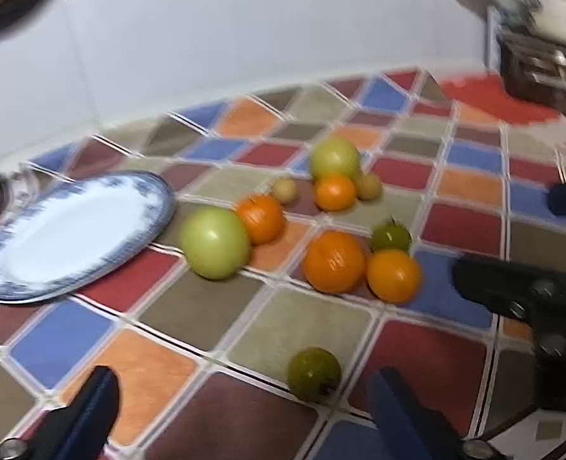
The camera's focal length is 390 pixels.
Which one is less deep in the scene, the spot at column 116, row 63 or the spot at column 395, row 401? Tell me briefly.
The spot at column 395, row 401 is nearer the lens.
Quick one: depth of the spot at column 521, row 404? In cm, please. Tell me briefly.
16.7 centimeters.
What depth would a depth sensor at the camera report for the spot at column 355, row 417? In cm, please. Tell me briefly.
Close to 17.8 centimeters.
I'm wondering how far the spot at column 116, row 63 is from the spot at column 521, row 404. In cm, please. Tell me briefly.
Straight line: 56.5 centimeters.
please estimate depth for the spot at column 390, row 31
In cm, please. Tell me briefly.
That's 58.3 centimeters.
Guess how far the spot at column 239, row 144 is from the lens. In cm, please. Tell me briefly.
Roughly 49.0 centimeters.
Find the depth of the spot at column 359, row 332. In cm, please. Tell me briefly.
The depth is 22.5 centimeters.
